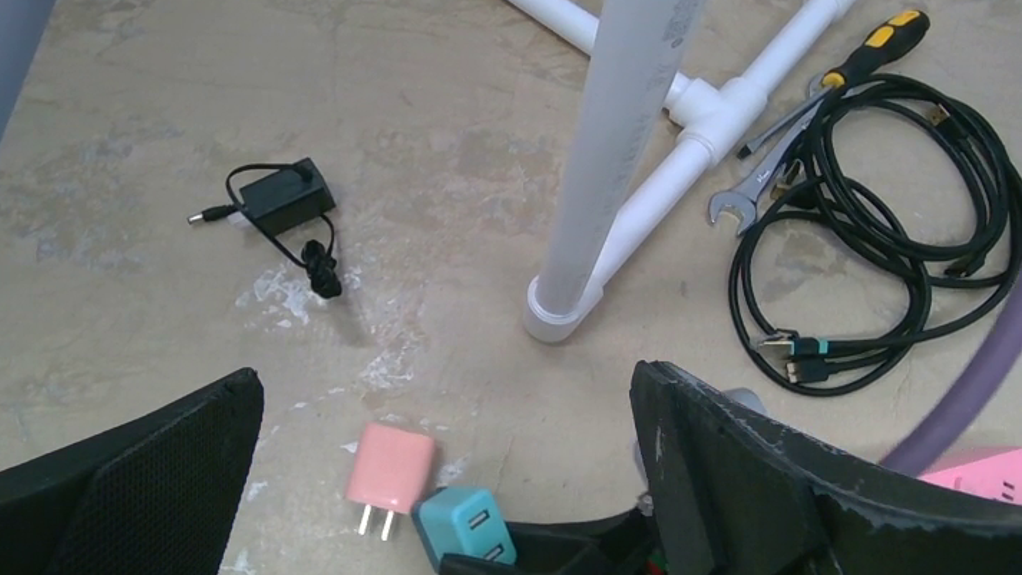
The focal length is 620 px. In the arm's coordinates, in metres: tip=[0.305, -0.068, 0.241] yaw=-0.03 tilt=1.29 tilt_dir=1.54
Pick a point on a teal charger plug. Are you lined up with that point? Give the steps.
Teal charger plug: at (456, 516)
Spot straight below the gripper: (464, 482)
Gap right in the picture ≈ -0.002 m
Gap up in the picture ≈ -0.022 m
Picture right, in the arm's axes = (cos(yaw), sin(yaw)) = (cos(-0.03), sin(-0.03)) = (1.000, -0.030)
Picture up, in the arm's axes = (-sin(yaw), cos(yaw)) = (0.030, 1.000)
Move = gap right × picture right + gap up × picture up = -0.002 × (1.000, -0.030) + (-0.022) × (0.030, 1.000) = (-0.003, -0.022) m
Target = tip + move = (0.305, -0.068) + (-0.003, -0.022) = (0.302, -0.090) m
Distance to move = √((-0.003)² + (-0.022)²) = 0.022 m
Lined up (within 0.02 m)? 0.022 ≥ 0.02, so no
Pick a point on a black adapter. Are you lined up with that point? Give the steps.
Black adapter: at (284, 200)
Spot straight below the gripper: (464, 482)
Gap right in the picture ≈ -0.113 m
Gap up in the picture ≈ 0.159 m
Picture right, in the arm's axes = (cos(yaw), sin(yaw)) = (cos(-0.03), sin(-0.03)) = (1.000, -0.030)
Picture up, in the arm's axes = (-sin(yaw), cos(yaw)) = (0.030, 1.000)
Move = gap right × picture right + gap up × picture up = -0.113 × (1.000, -0.030) + 0.159 × (0.030, 1.000) = (-0.108, 0.162) m
Target = tip + move = (0.305, -0.068) + (-0.108, 0.162) = (0.197, 0.094) m
Distance to move = √((-0.108)² + 0.162²) = 0.195 m
Lined up (within 0.02 m)? 0.195 ≥ 0.02, so no
